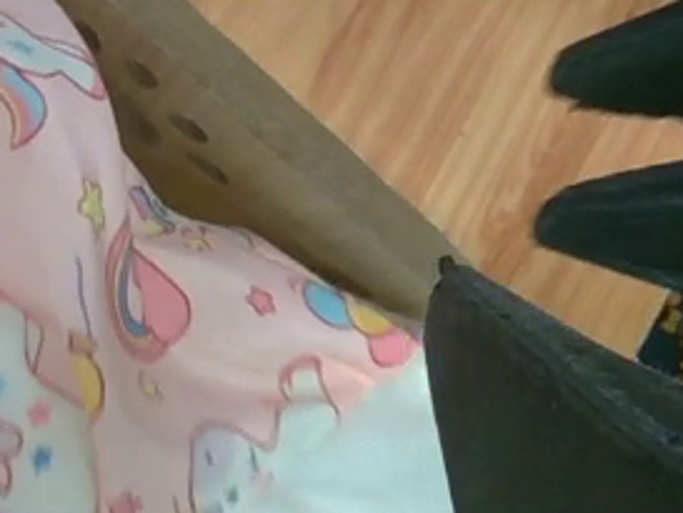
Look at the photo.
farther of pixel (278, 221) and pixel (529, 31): pixel (529, 31)
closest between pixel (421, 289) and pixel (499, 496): pixel (499, 496)
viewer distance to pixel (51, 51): 19.7 cm
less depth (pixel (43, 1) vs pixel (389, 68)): pixel (43, 1)
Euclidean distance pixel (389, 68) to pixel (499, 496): 30.9 cm
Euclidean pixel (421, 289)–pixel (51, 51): 10.0 cm
